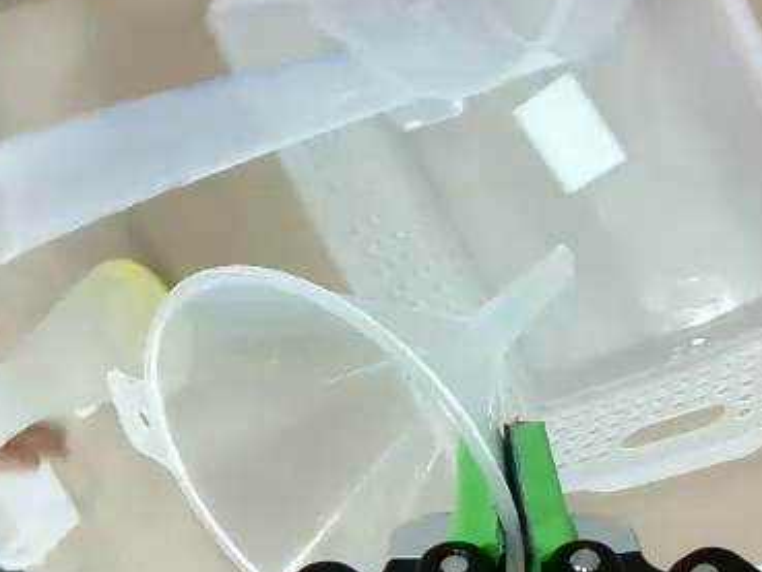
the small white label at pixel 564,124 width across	3.7 cm.
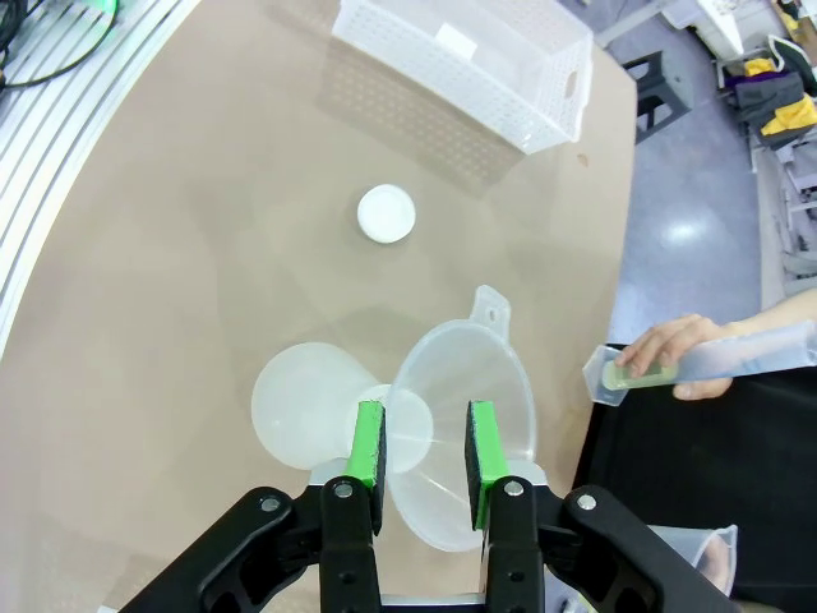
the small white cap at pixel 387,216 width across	5.3 cm.
